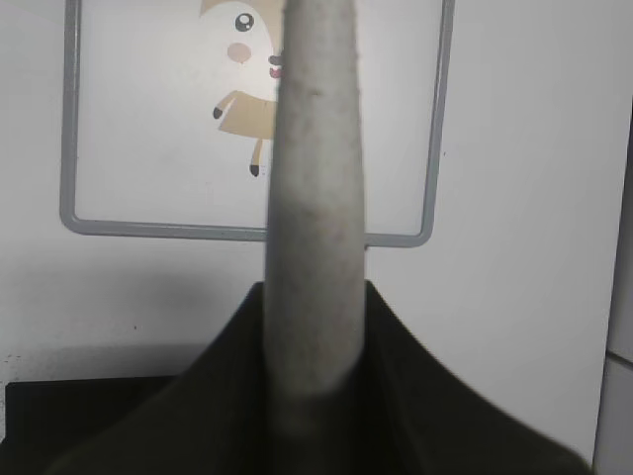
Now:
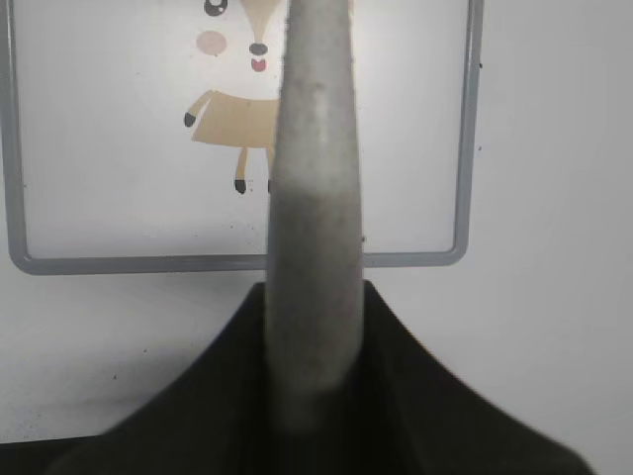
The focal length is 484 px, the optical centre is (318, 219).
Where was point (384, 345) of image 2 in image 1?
on the gripper
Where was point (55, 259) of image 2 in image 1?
[96, 221]
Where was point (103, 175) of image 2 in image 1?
[142, 153]
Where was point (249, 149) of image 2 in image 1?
[264, 141]
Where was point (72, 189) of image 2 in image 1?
[115, 163]
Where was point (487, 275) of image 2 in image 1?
[447, 257]
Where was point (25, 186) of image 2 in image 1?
[75, 158]
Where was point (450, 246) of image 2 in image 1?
[418, 231]
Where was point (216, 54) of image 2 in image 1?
[242, 62]
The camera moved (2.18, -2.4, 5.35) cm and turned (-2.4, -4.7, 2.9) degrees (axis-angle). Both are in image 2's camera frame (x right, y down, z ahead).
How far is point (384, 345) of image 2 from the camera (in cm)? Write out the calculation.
In image 1: it moves with the camera, so can't triangulate
Estimated depth: about 8.7 cm
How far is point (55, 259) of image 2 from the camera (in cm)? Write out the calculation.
In image 1: (96, 221)
Lens distortion: small
Without the rotation = (96, 221) rotated by (2.4, 4.7, -2.9) degrees = (142, 211)
Parallax in x = 142 - 55 = 87 px
Pixels from centre = 142 - 318 = -176 px
Depth = (focal length * move right - pixels from centre * move ahead) / parallax = (484 * 2.18 - (-176) * 5.35) / 87 = (1055.12 - (-941.6)) / 87 = 1996.72 / 87 = 23.0 cm
